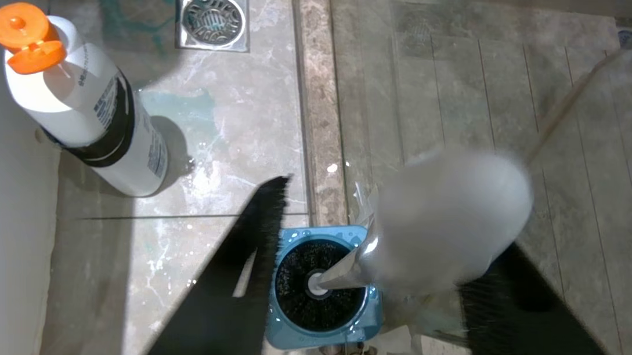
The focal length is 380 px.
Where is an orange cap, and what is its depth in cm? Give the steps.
Pixel: (19, 31)
Edge pixels: (5, 47), (50, 24)
Apparent size = sqrt((50 - 5)**2 + (47 - 24)**2) = 51 px
Real size ~ 2.8 cm
Depth = focal length * real size / apparent size = 380 * 2.8 / 51 = 20.9 cm
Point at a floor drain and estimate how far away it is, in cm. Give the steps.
Pixel: (212, 20)
Edge pixels: (176, 26), (248, 26)
Apparent size = 248 - 176 = 72 px
Real size ~ 10.1 cm
Depth = focal length * real size / apparent size = 380 * 10.1 / 72 = 53.3 cm
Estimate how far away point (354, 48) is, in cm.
53.0
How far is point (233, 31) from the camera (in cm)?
54.1
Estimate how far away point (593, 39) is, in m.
0.68
